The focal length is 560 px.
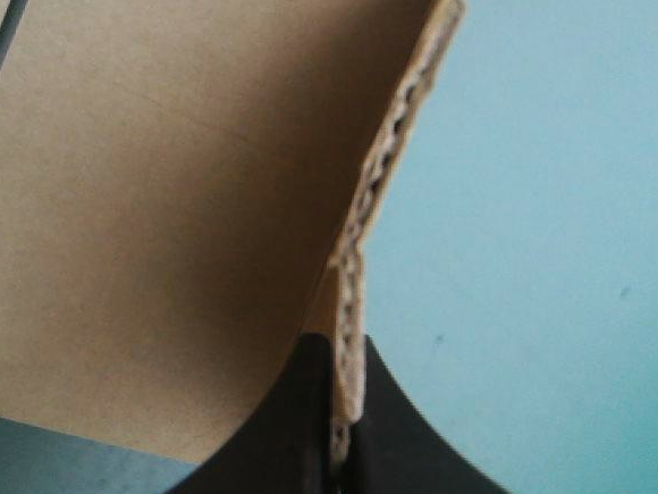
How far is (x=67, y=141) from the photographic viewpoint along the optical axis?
14.9 cm

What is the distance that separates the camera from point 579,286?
222 mm

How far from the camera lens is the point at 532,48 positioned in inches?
7.70

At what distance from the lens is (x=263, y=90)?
163 mm

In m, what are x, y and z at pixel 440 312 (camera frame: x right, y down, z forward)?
(0.040, 0.023, 0.201)

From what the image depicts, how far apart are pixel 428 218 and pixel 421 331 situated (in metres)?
0.040

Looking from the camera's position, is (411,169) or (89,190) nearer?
(89,190)

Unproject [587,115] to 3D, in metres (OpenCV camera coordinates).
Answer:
(0.096, -0.049, 0.209)

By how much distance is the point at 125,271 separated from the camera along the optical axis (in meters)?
0.159

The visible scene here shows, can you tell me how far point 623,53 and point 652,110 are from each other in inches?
1.05

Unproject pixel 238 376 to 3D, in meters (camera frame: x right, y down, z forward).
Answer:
(-0.028, 0.040, 0.176)

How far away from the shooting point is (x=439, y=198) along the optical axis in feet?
0.634

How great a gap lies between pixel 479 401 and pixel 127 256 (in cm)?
13.8

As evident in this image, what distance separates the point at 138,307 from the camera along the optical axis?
0.162 m

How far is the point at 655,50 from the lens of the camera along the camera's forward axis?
214mm

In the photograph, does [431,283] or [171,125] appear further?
[431,283]

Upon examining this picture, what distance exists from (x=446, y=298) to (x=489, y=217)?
3.3cm

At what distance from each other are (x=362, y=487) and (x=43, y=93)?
0.423ft

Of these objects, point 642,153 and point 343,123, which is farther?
point 642,153

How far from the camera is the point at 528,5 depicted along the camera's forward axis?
0.628 ft

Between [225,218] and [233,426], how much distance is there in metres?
0.066
